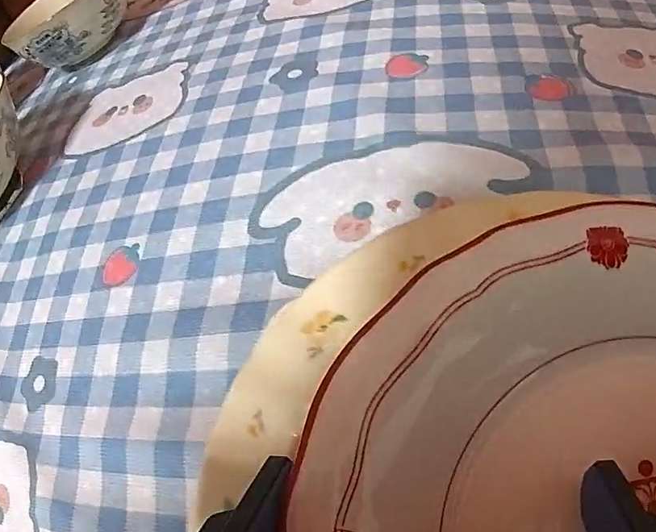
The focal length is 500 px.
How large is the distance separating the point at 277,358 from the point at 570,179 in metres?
0.146

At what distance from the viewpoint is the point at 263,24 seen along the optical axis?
32.6 centimetres

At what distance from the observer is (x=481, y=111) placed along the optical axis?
0.229 m

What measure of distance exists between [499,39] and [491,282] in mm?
207

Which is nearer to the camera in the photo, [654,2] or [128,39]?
[654,2]

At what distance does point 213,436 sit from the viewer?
0.133 meters

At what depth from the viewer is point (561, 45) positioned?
0.814 feet

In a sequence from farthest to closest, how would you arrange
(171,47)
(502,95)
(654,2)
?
1. (171,47)
2. (654,2)
3. (502,95)

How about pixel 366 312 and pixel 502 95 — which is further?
pixel 502 95

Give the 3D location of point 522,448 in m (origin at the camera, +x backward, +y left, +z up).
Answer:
(-0.111, -0.048, -0.046)

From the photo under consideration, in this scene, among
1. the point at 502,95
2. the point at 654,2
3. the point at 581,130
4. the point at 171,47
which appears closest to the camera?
the point at 581,130

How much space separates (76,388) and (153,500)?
2.75 inches

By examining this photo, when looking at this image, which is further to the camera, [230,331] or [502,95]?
[502,95]

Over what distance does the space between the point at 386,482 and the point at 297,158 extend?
0.172m

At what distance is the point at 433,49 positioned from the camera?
0.869 feet

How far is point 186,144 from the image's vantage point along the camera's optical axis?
0.888 feet

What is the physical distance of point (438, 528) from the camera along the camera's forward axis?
104mm

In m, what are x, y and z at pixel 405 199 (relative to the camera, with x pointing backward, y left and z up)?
(-0.210, -0.032, 0.029)

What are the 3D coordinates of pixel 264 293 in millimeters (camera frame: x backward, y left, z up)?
(-203, 26, -11)

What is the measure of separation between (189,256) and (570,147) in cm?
18.2

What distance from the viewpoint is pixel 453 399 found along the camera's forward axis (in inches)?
4.48

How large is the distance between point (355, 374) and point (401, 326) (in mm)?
16

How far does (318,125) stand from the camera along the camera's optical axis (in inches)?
9.83
